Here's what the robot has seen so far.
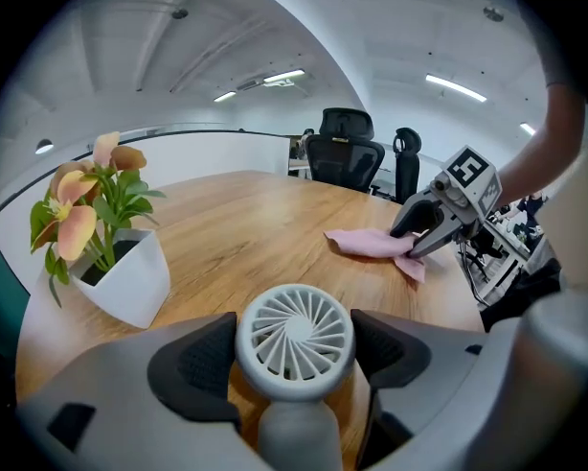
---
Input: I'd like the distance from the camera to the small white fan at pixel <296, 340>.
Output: 0.077 m
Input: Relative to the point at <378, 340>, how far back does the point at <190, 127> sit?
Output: 3.958 m
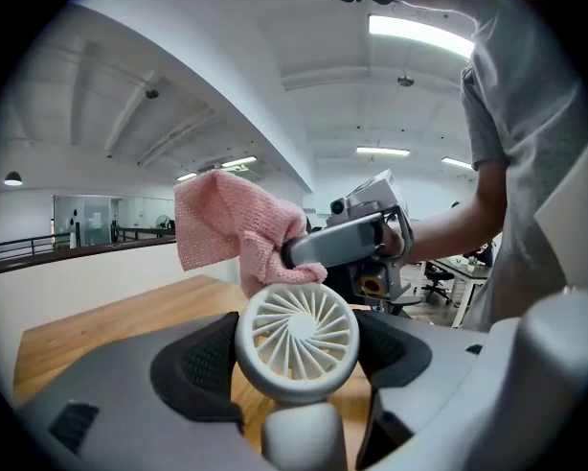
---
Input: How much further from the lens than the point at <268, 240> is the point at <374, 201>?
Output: 0.069 m
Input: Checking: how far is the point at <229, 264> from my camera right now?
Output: 1.158 m
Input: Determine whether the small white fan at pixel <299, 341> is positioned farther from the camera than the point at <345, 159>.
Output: No
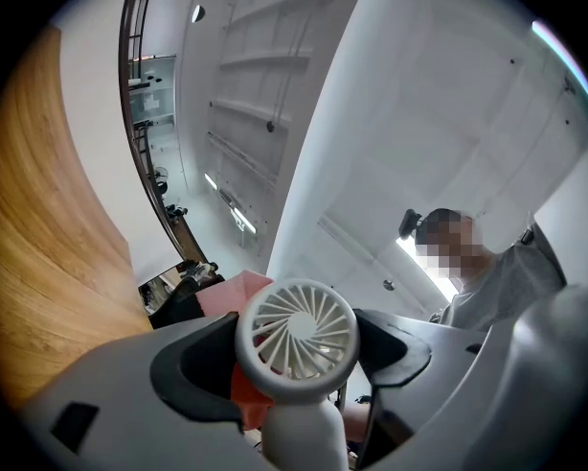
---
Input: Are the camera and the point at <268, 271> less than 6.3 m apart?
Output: Yes
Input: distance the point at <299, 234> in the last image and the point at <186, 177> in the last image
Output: 5.712 m
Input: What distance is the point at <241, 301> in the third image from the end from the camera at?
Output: 0.125 m
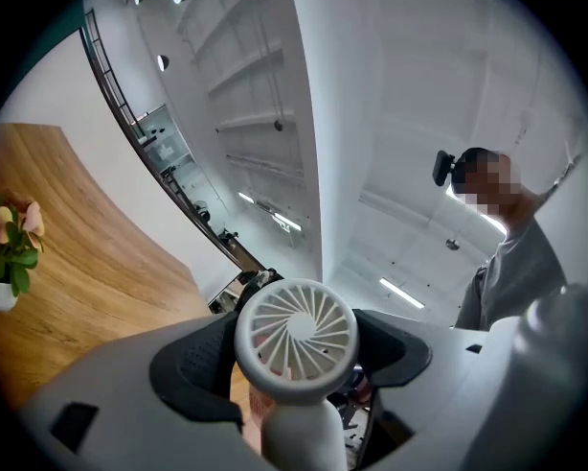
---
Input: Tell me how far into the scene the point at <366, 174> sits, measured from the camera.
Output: 2.511 m
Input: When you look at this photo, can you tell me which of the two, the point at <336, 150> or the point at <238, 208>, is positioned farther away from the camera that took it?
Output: The point at <238, 208>
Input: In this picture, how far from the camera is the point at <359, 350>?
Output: 0.066 m
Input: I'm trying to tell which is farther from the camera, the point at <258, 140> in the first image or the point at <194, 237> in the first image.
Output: The point at <258, 140> in the first image
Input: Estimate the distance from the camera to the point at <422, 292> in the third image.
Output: 2.306 m
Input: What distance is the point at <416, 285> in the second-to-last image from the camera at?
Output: 2.360 m
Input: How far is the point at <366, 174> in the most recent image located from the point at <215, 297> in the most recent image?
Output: 3.055 m
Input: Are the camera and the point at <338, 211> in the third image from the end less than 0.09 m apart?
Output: No
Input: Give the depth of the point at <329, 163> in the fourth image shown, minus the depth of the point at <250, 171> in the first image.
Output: 0.710 m
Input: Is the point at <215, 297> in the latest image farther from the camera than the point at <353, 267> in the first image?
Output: Yes
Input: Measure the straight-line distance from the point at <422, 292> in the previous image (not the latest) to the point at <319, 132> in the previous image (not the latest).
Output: 3.427 m
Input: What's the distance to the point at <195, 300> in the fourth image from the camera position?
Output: 0.581 m
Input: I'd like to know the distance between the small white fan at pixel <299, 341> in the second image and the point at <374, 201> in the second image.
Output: 0.165 m
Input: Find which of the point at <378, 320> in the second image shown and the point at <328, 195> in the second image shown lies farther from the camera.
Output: The point at <328, 195> in the second image shown
